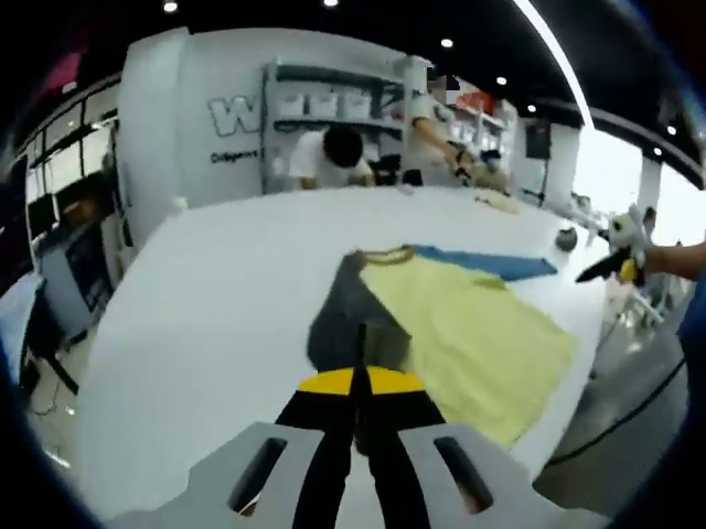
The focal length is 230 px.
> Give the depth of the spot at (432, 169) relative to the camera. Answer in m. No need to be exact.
1.53 metres, roughly.
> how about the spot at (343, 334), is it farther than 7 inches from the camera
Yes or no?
yes
